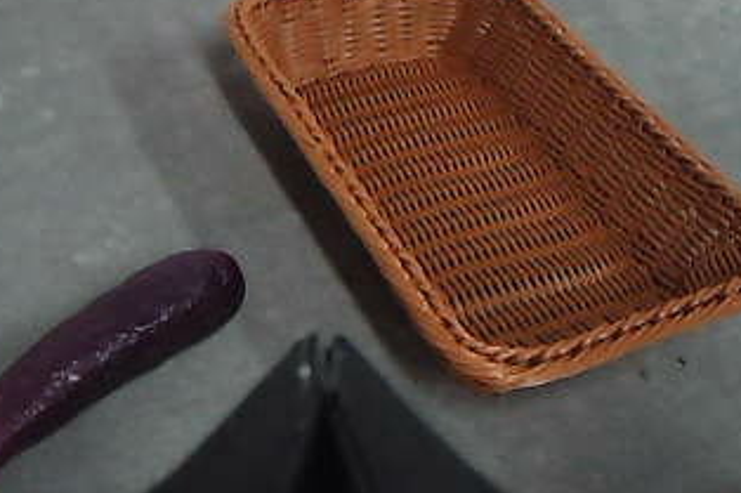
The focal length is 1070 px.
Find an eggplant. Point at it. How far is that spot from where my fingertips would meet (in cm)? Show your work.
Where the fingertips would meet: pixel (321, 371), depth ≈ 13.3 cm
Eggplant: pixel (74, 352), depth ≈ 45.5 cm
Forward = object depth − fingertip depth = 45.5 − 13.3 = 32.2 cm
Right of the fingertips ≈ -10.5 cm
Down from the fingertips ≈ 5.7 cm
Distance = √(forward² + right² + down²) = √(32.2² + (-10.5)² + 5.7²) = 34.3 cm
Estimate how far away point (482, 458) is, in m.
0.480
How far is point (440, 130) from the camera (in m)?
0.640
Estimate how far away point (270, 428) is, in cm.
10.3
